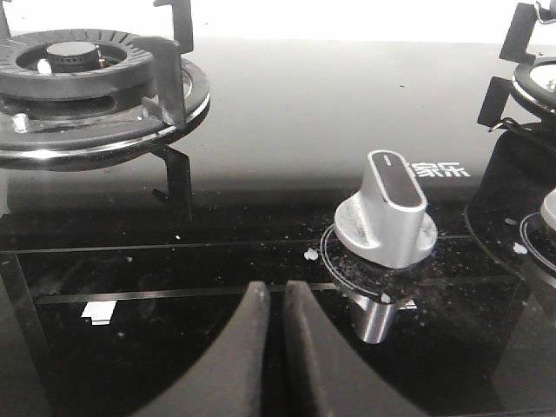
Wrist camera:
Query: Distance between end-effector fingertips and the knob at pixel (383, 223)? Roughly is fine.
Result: 7 cm
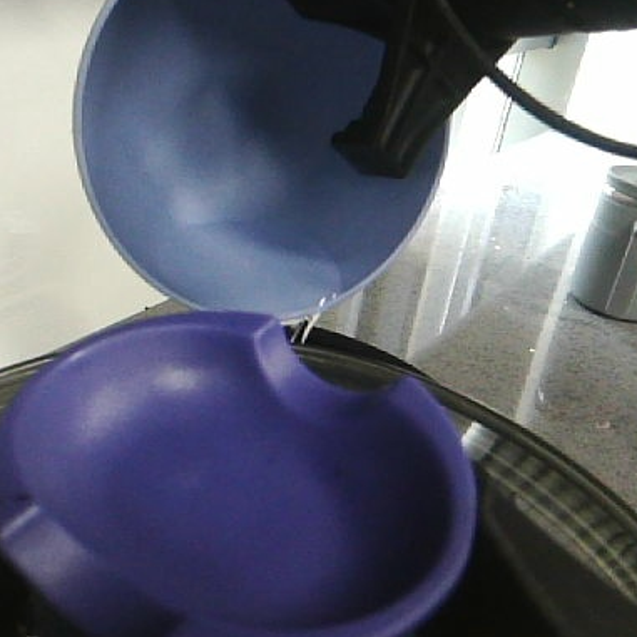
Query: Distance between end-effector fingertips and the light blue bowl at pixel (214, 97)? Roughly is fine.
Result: 25 cm
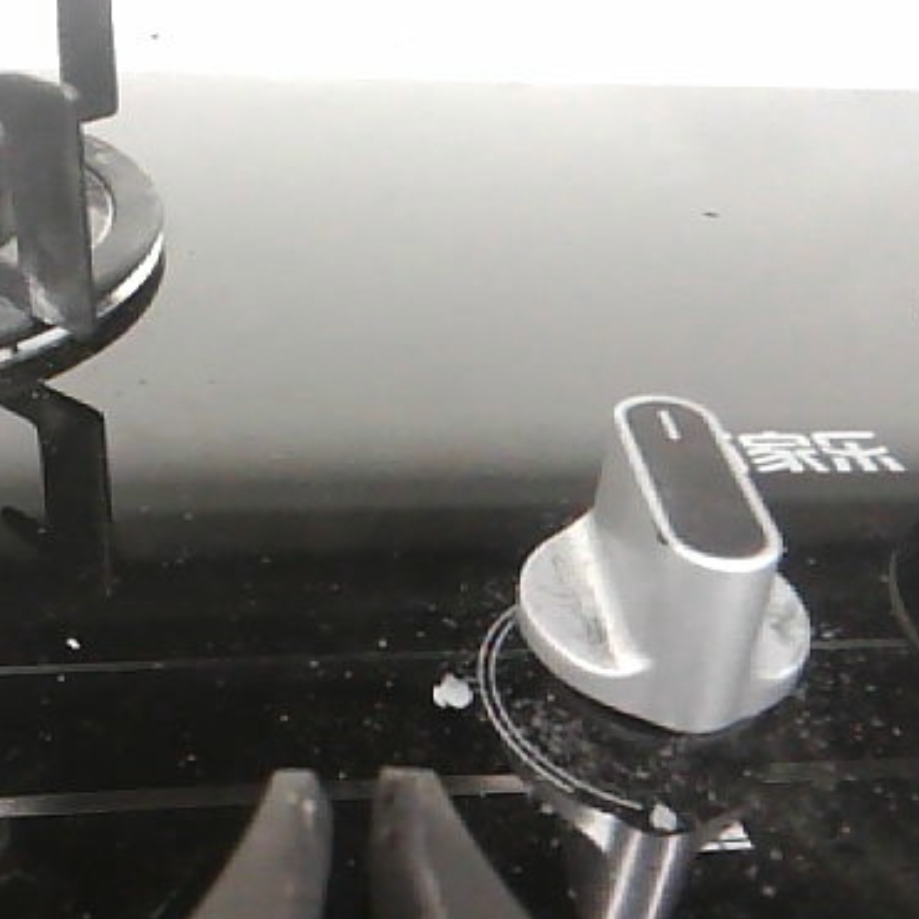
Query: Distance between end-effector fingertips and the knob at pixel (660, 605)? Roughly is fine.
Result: 7 cm
